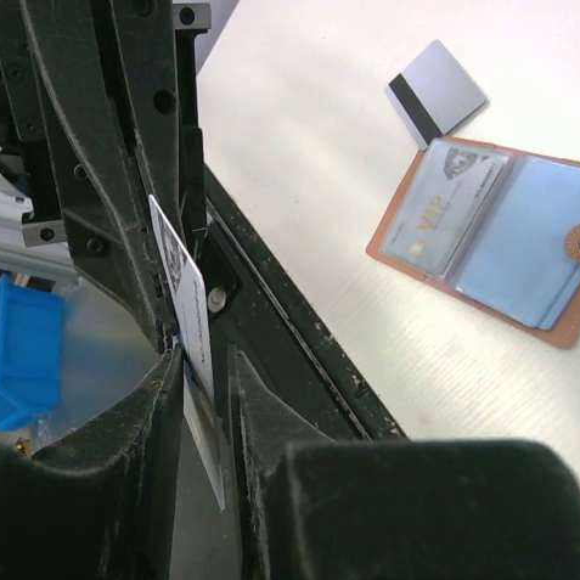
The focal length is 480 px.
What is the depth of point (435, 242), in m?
0.339
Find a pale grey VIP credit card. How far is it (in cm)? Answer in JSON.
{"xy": [457, 175], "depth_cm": 33.5}
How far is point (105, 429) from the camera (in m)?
0.086
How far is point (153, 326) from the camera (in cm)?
14.1
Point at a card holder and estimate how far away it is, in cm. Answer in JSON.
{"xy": [508, 266], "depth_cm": 29.6}
